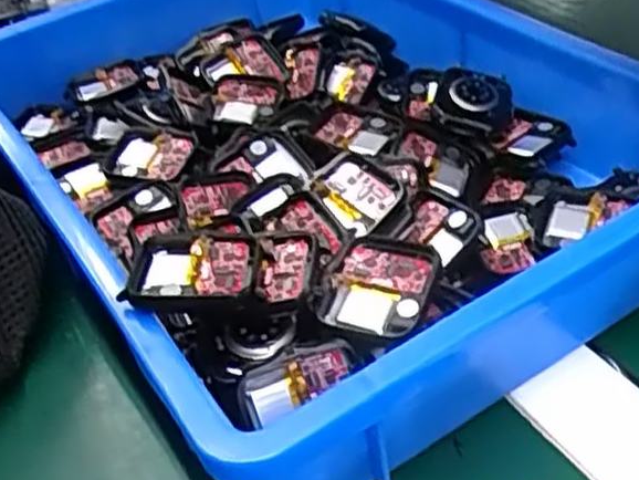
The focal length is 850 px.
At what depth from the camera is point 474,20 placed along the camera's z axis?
453 millimetres

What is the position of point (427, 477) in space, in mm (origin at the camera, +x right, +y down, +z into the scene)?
(38, 83, 295)

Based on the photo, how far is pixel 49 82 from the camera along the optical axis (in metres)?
0.516

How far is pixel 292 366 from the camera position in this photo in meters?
0.281

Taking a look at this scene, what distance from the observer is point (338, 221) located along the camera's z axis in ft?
1.108

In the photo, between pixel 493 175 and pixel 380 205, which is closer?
pixel 380 205

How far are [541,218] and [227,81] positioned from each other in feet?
0.641

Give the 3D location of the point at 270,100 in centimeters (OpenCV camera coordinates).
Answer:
(-2.6, -7.5, 45.8)

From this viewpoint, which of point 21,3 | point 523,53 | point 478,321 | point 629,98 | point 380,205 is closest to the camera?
point 478,321

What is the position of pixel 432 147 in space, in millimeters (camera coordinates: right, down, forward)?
(55, -45, 413)

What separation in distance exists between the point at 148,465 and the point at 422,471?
103mm

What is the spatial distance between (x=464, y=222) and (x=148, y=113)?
0.642ft

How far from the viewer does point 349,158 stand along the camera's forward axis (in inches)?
14.03

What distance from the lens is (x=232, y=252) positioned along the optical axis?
0.302 meters

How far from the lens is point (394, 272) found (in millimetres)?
303

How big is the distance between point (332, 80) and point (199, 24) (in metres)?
0.112

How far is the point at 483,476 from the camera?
0.955 feet

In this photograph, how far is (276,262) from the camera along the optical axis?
30.6cm

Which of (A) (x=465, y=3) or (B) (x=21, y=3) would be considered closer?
(A) (x=465, y=3)

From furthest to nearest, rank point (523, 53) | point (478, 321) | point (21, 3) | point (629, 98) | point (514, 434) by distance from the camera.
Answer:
1. point (21, 3)
2. point (523, 53)
3. point (629, 98)
4. point (514, 434)
5. point (478, 321)

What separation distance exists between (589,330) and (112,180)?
0.788 ft

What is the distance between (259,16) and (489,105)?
0.687 feet

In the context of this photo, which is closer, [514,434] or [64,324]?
[514,434]
